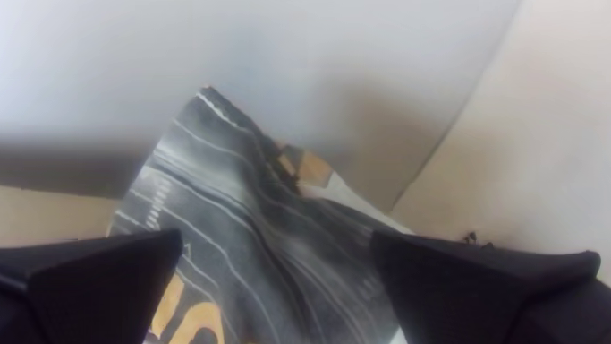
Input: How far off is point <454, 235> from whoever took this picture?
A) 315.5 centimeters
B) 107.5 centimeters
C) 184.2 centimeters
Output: B)
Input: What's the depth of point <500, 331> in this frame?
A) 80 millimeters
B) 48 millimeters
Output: B)
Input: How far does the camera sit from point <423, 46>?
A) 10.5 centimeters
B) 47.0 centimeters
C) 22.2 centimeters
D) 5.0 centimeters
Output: B)
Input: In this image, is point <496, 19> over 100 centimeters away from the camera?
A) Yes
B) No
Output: B)
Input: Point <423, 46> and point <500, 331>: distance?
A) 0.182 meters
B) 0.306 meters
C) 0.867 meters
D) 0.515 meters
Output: D)
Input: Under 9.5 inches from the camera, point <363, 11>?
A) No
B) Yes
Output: A)
